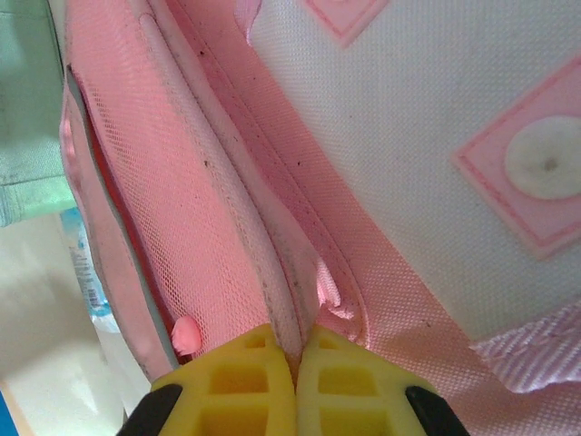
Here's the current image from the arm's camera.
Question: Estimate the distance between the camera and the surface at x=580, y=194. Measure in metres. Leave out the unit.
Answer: 0.082

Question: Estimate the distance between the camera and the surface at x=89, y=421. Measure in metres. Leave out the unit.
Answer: 0.606

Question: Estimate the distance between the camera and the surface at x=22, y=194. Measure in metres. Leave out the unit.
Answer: 0.371

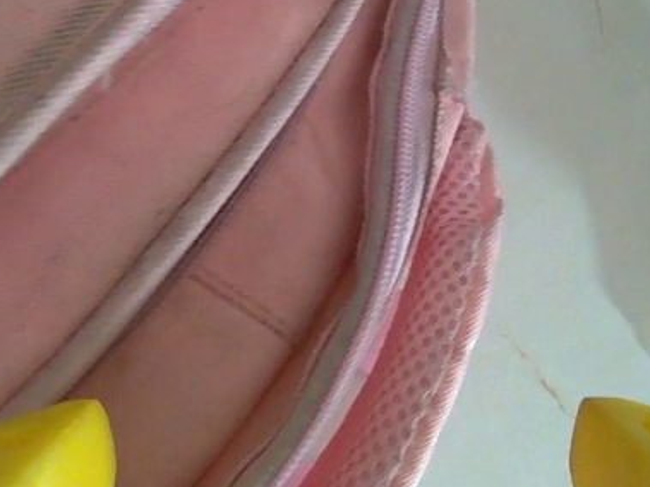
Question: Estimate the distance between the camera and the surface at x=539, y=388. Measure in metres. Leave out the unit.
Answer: 0.242

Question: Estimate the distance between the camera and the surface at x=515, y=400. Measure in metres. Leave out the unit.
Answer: 0.236

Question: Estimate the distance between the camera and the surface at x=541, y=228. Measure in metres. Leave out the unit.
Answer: 0.251

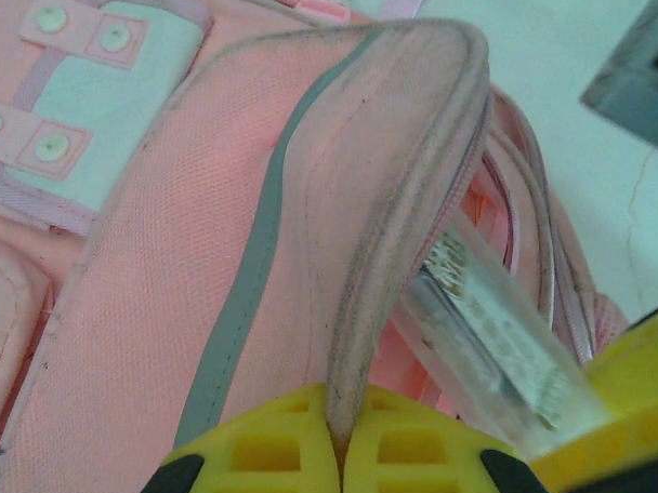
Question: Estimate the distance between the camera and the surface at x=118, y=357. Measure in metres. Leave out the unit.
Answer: 0.134

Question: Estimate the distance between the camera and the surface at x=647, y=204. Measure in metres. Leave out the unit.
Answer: 0.300

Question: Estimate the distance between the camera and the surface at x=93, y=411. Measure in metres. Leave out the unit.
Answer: 0.130

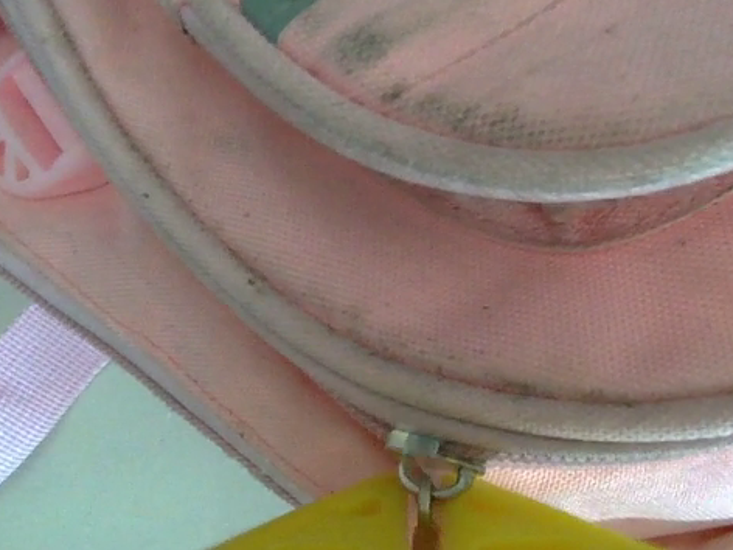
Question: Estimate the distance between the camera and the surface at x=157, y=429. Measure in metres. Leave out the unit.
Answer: 0.179

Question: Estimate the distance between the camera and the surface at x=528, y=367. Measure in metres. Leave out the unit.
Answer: 0.088

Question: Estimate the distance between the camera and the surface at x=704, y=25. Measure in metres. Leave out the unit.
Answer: 0.078

